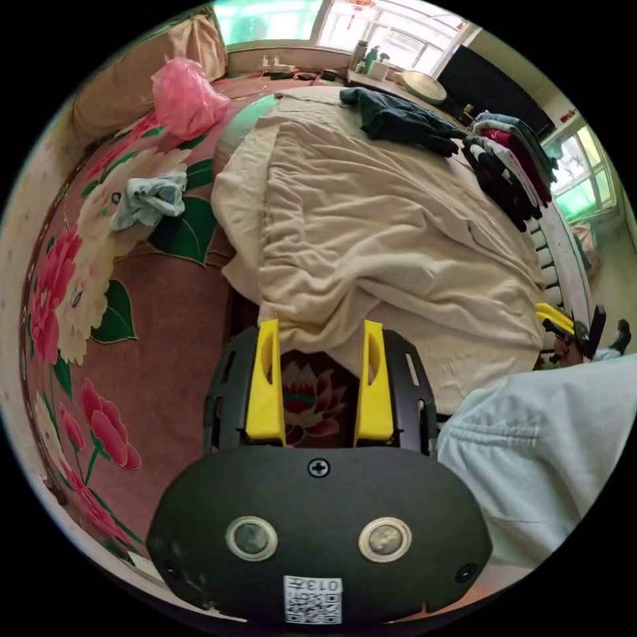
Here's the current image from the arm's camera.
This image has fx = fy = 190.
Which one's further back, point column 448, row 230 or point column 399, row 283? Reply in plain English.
Point column 448, row 230 is the farther one.
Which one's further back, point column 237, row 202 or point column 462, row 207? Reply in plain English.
Point column 462, row 207 is the farther one.
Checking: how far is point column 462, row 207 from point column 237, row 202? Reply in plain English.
Looks like 16.2 in.
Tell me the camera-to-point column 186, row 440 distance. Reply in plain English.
About 8.2 in.
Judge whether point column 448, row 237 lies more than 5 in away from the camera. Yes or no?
Yes.
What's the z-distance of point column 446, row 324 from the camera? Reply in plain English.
I'd estimate 8.9 in.
